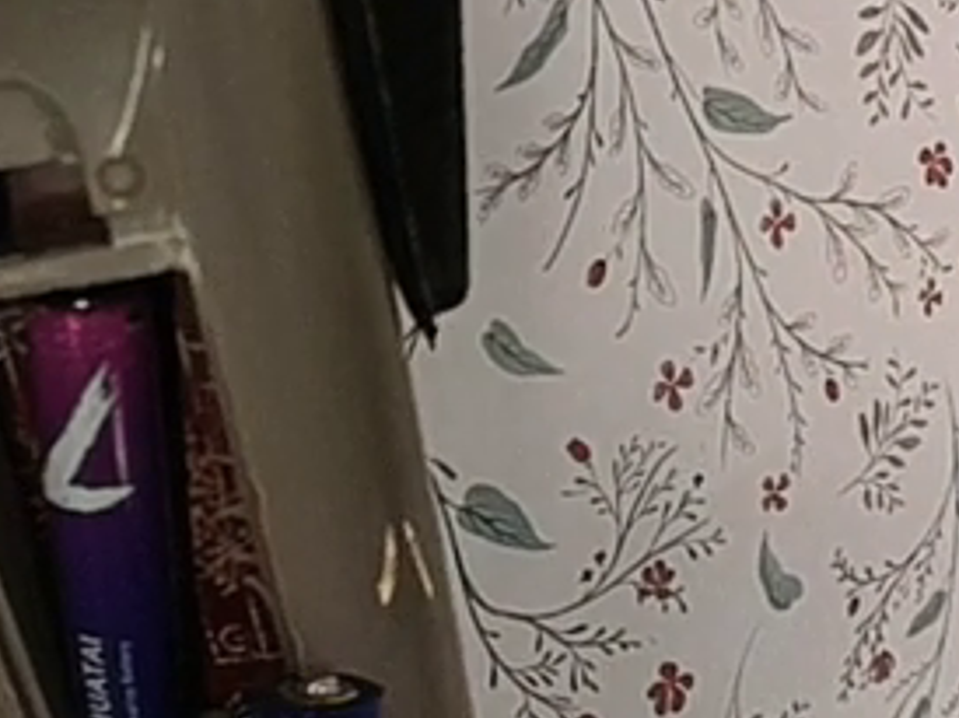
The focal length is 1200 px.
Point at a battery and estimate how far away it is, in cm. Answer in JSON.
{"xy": [99, 397], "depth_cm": 8.7}
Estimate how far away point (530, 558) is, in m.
0.31
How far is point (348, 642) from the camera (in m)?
0.09
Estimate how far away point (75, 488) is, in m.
0.09
